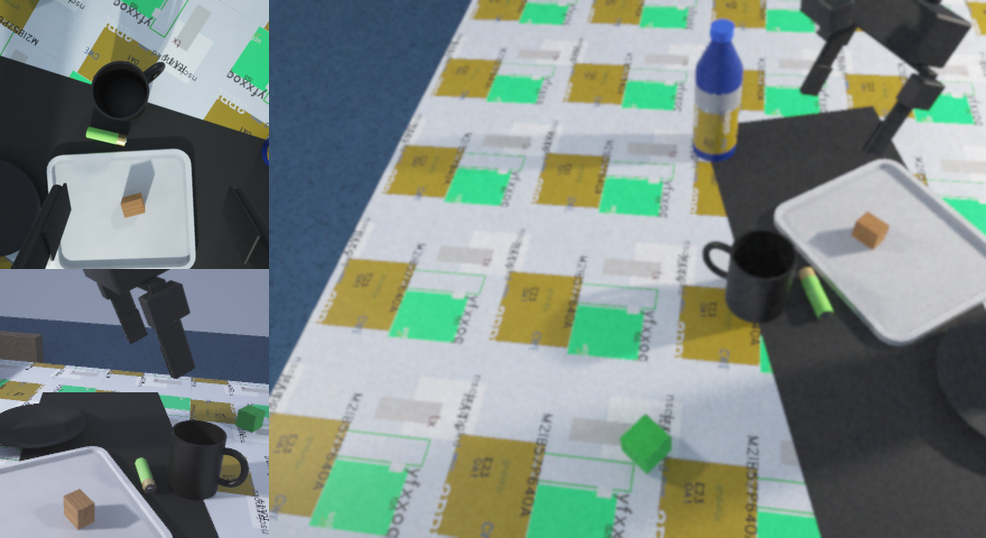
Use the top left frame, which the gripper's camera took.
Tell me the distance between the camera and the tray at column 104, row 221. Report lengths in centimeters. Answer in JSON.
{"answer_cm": 34.8}
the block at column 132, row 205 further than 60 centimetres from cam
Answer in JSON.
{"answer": false}
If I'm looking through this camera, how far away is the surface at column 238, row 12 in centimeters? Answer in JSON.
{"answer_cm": 32.5}
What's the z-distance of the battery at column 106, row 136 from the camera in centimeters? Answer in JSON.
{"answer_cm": 32.5}
